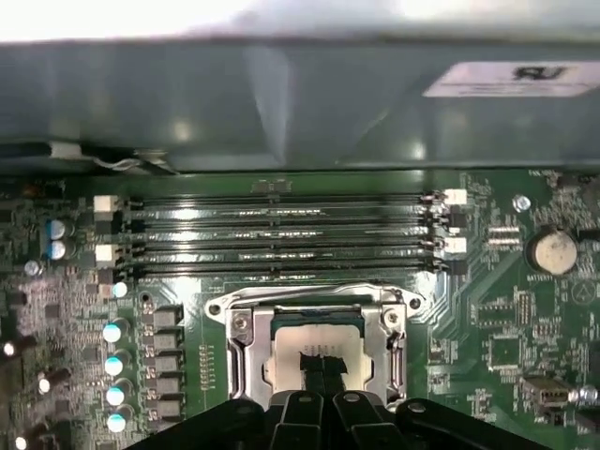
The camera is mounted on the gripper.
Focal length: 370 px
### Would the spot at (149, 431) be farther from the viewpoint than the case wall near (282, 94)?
yes

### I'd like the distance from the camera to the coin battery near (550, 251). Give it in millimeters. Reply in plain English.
The depth of the coin battery near (550, 251) is 174 mm.

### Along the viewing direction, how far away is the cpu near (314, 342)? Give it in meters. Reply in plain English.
The cpu near (314, 342) appears at a camera distance of 0.169 m.

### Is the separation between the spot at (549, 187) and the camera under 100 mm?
no

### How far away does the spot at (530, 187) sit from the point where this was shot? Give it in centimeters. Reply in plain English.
The z-distance from the camera to the spot at (530, 187) is 17.9 cm.

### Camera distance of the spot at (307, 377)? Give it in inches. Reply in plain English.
The estimated depth of the spot at (307, 377) from the camera is 5.7 in.

